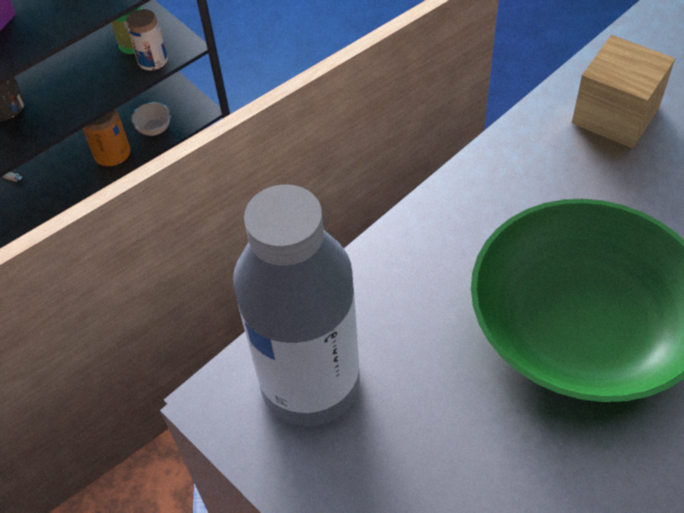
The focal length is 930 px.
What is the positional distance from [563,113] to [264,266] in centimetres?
27.5

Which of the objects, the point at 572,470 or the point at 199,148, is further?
the point at 199,148

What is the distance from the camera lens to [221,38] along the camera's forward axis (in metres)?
2.463

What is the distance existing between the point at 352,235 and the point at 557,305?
1.006m

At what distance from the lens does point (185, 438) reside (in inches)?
17.96

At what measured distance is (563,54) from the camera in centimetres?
236.3

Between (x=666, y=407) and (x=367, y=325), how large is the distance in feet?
0.501

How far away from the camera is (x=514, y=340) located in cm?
46.5

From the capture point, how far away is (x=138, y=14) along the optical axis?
1.777 m

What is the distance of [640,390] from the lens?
1.421ft

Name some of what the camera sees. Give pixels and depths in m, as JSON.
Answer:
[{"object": "bottle", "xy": [297, 308], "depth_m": 0.373}]

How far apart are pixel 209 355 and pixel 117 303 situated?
10.39 inches

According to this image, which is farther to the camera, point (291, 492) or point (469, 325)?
point (469, 325)

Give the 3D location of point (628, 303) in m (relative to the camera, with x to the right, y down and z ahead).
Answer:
(0.148, 0.024, 0.481)

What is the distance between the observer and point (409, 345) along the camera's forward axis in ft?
1.565

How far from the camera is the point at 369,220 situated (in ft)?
4.874

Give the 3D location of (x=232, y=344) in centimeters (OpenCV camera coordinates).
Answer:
(-5.7, 4.6, 48.3)

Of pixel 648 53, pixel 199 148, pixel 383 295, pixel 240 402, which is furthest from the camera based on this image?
pixel 199 148
